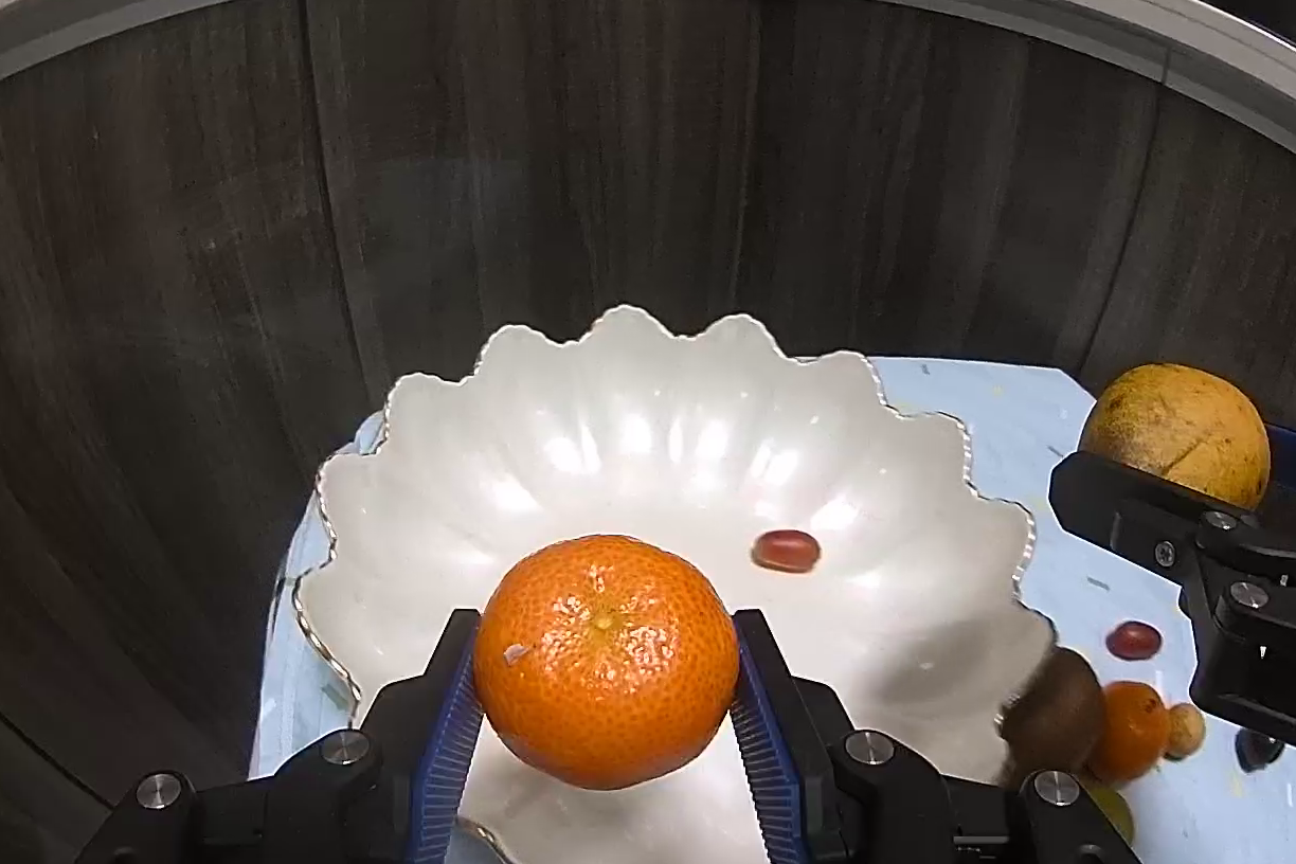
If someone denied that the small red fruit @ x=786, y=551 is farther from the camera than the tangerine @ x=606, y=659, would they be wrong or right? wrong
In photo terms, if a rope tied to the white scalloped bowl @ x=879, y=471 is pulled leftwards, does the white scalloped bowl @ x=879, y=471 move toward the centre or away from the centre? toward the centre
